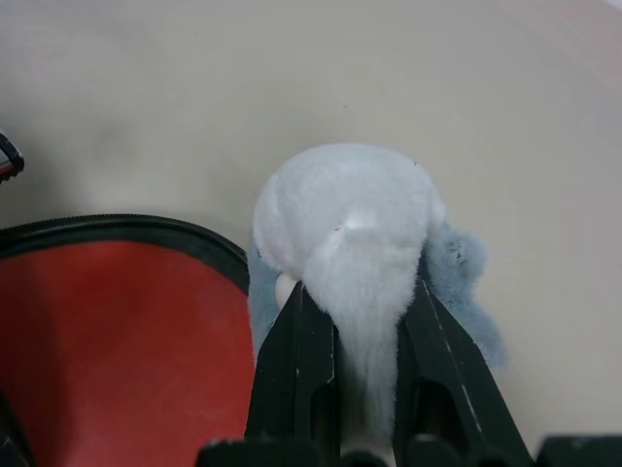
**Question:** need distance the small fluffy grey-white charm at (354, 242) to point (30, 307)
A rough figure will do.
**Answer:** 13 centimeters or so.

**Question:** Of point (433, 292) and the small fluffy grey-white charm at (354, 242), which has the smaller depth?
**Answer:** That would be the small fluffy grey-white charm at (354, 242).

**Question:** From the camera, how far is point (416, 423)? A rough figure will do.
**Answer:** Maybe 6 centimeters.

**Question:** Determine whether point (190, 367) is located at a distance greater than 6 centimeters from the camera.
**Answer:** yes

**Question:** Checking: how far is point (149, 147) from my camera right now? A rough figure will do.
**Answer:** About 20 centimeters from the camera.

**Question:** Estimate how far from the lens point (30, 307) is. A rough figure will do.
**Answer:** Maybe 14 centimeters.

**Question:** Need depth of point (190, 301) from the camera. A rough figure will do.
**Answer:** Somewhere near 16 centimeters.

